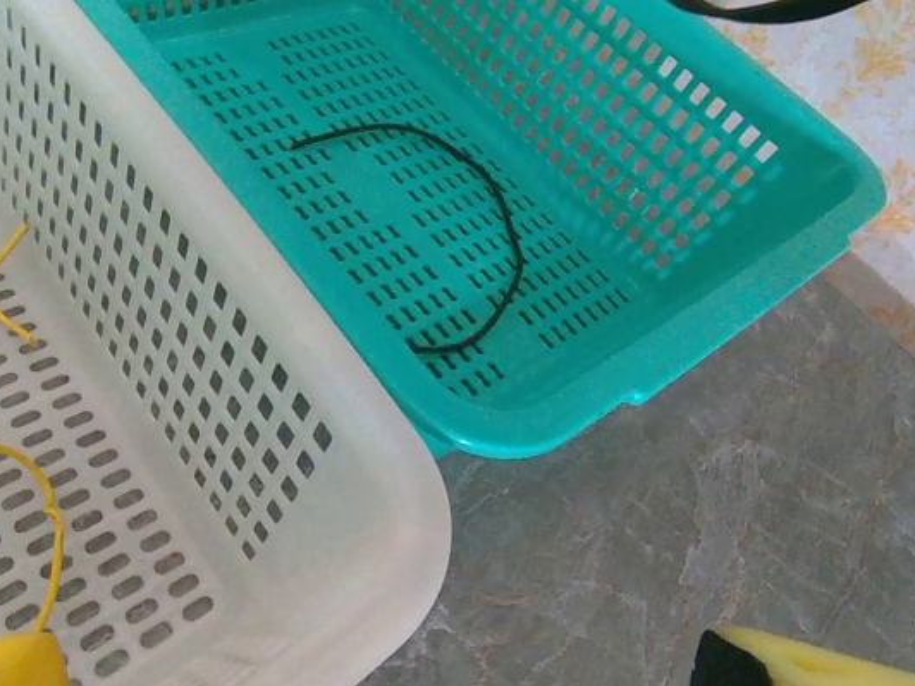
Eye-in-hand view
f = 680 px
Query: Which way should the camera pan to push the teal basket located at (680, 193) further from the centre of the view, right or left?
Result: left
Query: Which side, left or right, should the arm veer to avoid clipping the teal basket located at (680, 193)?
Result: left
